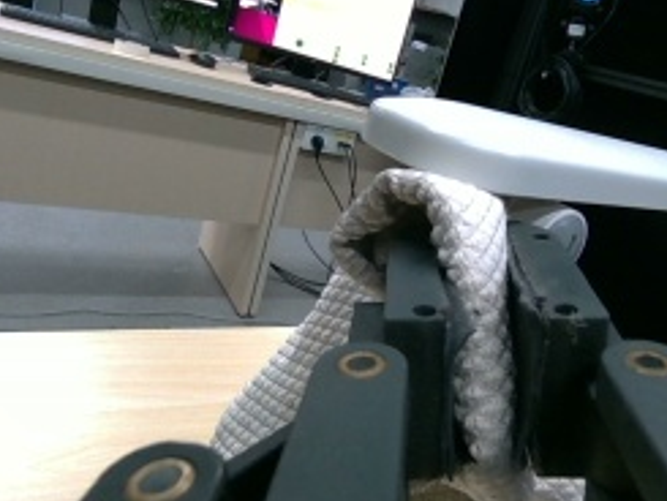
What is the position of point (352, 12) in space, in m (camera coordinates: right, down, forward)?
(0.069, -0.823, 2.022)

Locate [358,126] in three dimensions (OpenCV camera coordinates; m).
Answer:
(0.081, -0.383, 1.825)

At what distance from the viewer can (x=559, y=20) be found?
4.896ft

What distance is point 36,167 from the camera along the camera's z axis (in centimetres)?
157.7

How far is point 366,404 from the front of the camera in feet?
0.210

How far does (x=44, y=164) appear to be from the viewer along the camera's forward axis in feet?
5.182

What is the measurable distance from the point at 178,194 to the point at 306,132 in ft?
1.333

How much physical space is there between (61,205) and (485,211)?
5.627ft

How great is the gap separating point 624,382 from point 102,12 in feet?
6.973

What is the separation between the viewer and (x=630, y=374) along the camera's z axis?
64 millimetres

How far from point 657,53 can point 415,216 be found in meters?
1.459

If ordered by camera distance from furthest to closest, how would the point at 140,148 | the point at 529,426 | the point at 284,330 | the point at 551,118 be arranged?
the point at 140,148 → the point at 551,118 → the point at 284,330 → the point at 529,426

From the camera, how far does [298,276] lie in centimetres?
234.7

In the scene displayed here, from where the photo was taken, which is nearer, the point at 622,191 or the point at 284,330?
the point at 622,191

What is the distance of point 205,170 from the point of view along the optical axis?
174.2 centimetres

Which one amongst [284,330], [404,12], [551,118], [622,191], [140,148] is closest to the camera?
[622,191]

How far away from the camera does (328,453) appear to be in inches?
2.27

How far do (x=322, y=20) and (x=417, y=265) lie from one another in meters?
2.084

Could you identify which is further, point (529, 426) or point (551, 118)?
point (551, 118)

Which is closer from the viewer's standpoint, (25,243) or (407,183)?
(407,183)

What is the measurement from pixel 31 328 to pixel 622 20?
171.8 cm

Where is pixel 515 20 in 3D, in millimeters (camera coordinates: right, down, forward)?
(496, -628, 1534)

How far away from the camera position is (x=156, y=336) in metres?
0.592
